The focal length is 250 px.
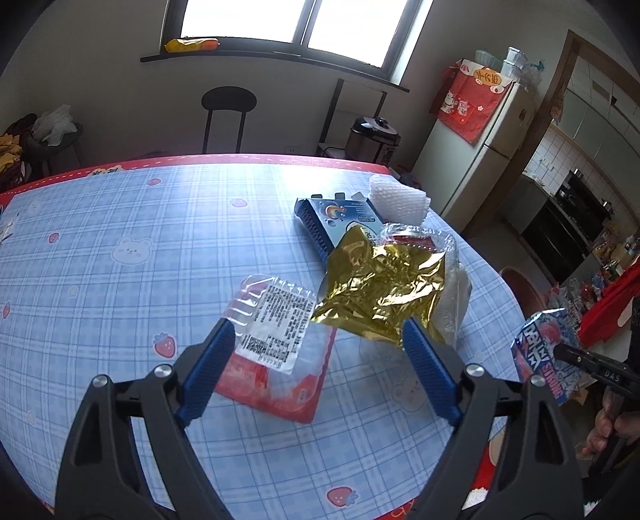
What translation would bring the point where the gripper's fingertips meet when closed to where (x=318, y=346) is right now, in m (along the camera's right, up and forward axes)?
(-0.002, -0.063, 0.127)

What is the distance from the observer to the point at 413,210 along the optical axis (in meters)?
0.428

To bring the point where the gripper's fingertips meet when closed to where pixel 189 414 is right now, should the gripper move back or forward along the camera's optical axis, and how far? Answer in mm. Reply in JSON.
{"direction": "back", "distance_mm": 72}

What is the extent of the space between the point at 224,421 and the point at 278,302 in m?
0.131

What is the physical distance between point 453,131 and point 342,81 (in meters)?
0.824

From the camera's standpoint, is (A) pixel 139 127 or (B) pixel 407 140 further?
(B) pixel 407 140

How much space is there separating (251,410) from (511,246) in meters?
3.177

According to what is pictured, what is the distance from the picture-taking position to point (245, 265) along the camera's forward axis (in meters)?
0.306

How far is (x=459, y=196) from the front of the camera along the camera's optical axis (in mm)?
1447

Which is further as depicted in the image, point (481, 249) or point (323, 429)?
point (481, 249)

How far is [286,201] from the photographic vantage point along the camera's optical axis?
41.6 cm

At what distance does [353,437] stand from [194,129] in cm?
134.2

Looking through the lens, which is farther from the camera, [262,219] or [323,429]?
[262,219]

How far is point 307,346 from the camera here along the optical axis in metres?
0.254

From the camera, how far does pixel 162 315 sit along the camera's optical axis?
0.229 meters

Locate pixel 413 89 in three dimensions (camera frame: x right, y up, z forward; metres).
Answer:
(0.644, 1.159, 1.329)

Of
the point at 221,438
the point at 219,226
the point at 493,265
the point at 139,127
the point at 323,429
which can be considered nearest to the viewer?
the point at 221,438

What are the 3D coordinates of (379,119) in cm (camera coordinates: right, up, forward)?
(32.0, 75.0, 117.1)

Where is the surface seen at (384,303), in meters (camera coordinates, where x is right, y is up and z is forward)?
(0.065, -0.047, 0.242)

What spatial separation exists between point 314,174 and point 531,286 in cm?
70.5

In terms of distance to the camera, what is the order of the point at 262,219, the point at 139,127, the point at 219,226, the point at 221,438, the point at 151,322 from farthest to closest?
1. the point at 139,127
2. the point at 262,219
3. the point at 219,226
4. the point at 151,322
5. the point at 221,438

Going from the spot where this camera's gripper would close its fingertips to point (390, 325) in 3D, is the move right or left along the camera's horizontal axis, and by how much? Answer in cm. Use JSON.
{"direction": "right", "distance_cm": 7.0}

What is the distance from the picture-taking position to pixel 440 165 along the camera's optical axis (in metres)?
1.520

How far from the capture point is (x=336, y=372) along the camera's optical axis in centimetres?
24.3

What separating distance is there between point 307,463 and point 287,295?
17.1 cm

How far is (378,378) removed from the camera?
0.816 ft

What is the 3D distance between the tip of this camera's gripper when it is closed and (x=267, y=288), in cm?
11.9
